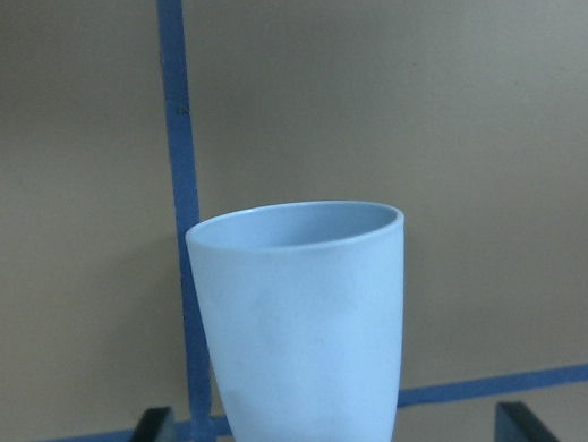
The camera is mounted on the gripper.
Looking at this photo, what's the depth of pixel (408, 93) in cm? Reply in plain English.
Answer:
Somewhere near 28.3 cm.
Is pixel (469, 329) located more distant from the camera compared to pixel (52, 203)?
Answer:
Yes
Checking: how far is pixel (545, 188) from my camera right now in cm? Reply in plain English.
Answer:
It's about 30.3 cm away.
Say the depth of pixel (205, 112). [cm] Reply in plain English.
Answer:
That's 26.2 cm.
